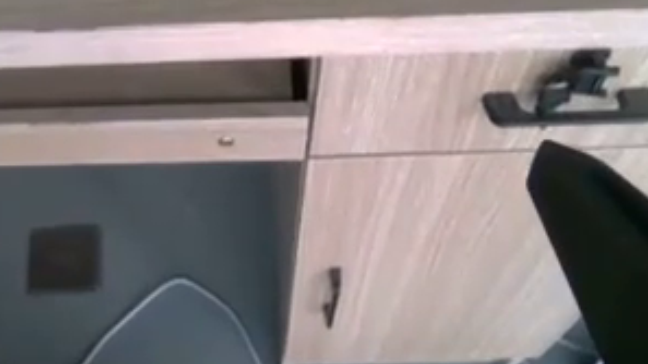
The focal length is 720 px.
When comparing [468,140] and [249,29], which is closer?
[249,29]

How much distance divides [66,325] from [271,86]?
2.143 feet

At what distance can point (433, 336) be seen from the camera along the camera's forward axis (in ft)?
2.926

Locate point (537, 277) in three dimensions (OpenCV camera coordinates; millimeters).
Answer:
(214, 99, 775)

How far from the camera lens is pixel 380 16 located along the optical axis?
407mm

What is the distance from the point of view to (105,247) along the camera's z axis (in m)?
1.070

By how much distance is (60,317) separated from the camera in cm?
98.3

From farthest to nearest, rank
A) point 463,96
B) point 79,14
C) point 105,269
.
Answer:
point 105,269 > point 463,96 > point 79,14

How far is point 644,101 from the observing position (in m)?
0.517

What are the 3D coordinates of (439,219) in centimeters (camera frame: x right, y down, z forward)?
(9.7, 3.3, 64.8)

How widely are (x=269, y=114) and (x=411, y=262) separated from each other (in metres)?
0.295

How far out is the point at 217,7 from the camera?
398 mm

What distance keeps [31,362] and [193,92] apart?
0.645 m

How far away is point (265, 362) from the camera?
101.5cm

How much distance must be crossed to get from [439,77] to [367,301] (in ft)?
1.216

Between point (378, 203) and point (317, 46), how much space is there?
228mm

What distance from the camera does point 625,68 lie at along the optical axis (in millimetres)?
491

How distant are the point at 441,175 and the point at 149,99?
24.3cm

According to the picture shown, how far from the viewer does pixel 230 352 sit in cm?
101.8

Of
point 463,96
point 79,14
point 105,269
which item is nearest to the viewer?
point 79,14

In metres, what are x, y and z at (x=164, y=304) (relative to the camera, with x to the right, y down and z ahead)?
(-0.241, 0.185, 1.043)

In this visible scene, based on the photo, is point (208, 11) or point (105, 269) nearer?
point (208, 11)
